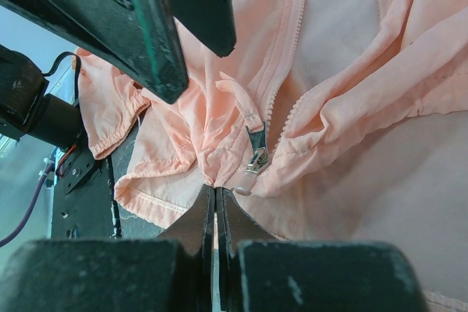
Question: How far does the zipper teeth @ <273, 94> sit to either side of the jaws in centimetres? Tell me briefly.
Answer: Best guess: 3.2 cm right.

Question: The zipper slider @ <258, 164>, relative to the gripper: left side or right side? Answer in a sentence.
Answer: For the zipper slider @ <258, 164>, it's right.

